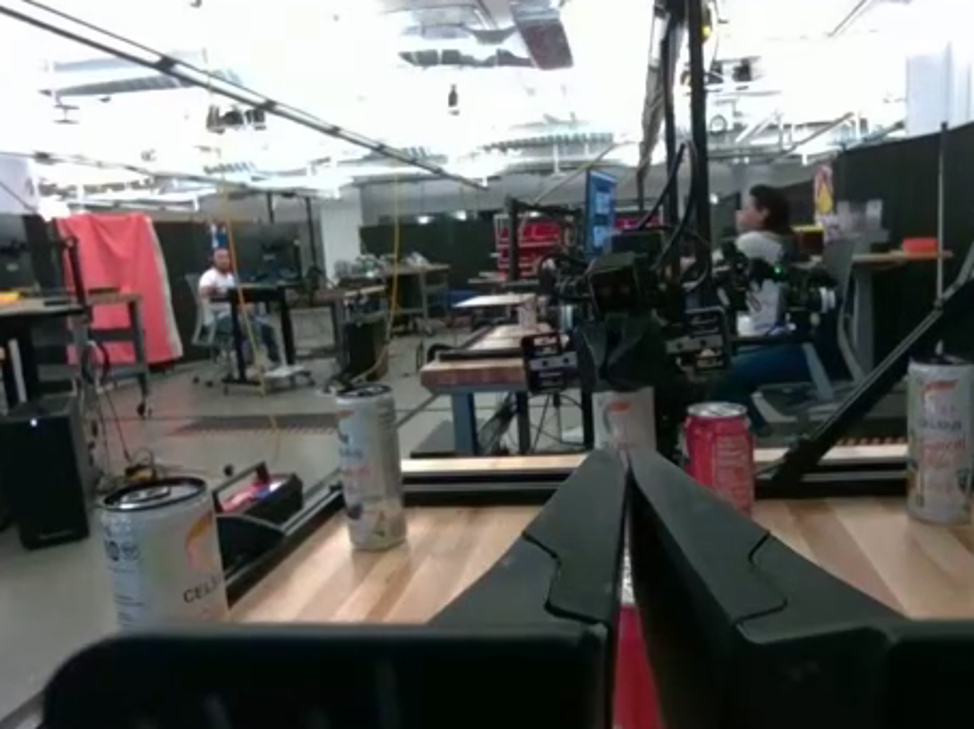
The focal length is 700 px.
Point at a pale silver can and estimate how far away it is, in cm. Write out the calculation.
Position in the image: (938, 376)
Edges: (941, 356), (941, 522)
Span in pixels = 522 - 356 = 166 px
Physical span ≈ 15.7 cm
Distance from the camera = focal length * physical span / span in pixels = 700 * 15.7 / 166 = 66.2 cm
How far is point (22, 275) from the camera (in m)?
3.809
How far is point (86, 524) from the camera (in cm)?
303.0
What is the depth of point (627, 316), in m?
0.610
